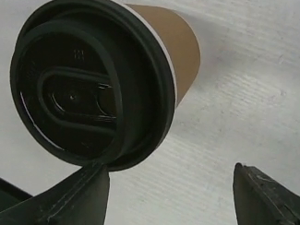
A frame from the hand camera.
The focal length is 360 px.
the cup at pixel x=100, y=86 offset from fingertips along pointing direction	3.0 centimeters.
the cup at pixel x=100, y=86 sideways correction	2.9 centimeters left.
